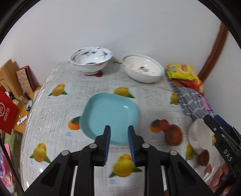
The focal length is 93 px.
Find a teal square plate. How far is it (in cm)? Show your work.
Pixel: (110, 117)
Edge pixels: (83, 111), (137, 126)
Apparent size = sqrt((137 - 83)^2 + (126 - 111)^2) = 56 px
Actual size: about 14.6 cm
Distance = focal length * actual size / apparent size = 93 * 14.6 / 56 = 24.2 cm
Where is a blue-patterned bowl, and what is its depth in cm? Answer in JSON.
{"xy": [91, 59], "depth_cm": 39.8}
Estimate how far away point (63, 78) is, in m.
0.34
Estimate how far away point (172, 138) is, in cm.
24.3
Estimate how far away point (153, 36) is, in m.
0.35
